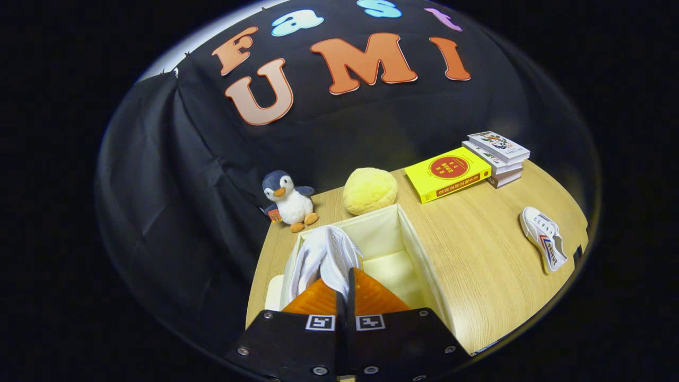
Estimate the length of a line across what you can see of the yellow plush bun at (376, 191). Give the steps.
Actual span ~ 15.3 cm
Edges: (343, 191), (397, 191)
Span in pixels = 397 - 343 = 54 px
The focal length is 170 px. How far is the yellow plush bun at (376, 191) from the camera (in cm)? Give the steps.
Distance = focal length * actual span / span in pixels = 170 * 15.3 / 54 = 48.2 cm
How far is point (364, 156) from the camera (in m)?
0.722
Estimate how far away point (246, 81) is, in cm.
48.2
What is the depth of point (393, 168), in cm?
74.6
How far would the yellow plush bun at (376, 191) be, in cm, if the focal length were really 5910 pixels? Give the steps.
Distance = focal length * actual span / span in pixels = 5910 * 15.3 / 54 = 1674.5 cm
